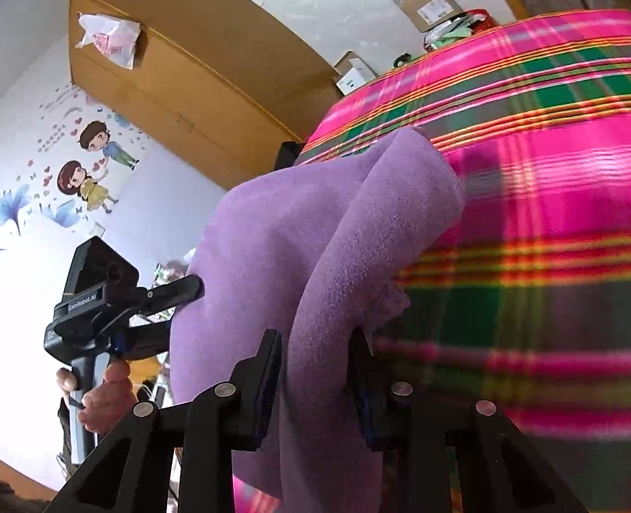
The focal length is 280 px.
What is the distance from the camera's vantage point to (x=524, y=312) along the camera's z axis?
0.114m

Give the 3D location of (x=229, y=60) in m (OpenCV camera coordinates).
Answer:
(-0.343, -0.785, 0.868)

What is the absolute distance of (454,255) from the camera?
6.58 inches

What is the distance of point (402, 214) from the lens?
11.0cm

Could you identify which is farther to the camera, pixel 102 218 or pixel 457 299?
pixel 102 218

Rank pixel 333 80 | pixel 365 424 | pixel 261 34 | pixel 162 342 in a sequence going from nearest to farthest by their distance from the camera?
1. pixel 365 424
2. pixel 162 342
3. pixel 261 34
4. pixel 333 80

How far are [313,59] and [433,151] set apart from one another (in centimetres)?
138.9

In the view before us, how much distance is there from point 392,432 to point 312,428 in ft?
0.126

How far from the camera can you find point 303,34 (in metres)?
1.081

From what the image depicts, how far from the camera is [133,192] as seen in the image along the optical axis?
53.28 inches

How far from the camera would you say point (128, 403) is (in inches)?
7.20

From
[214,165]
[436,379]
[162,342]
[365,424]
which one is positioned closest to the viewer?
[365,424]

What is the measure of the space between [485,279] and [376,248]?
0.085 metres

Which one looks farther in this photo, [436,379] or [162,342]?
[162,342]

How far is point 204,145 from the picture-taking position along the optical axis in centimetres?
131.2

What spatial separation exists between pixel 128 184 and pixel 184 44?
92.3 cm

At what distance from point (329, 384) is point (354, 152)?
323mm

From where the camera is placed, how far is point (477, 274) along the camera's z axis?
14.8 cm

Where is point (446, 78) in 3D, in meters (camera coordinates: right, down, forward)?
(0.174, -0.240, 0.285)

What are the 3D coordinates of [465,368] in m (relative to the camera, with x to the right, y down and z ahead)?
(0.080, 0.059, 0.125)

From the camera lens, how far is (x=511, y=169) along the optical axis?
6.23 inches

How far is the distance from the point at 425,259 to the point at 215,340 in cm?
14.7

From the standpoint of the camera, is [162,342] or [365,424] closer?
[365,424]
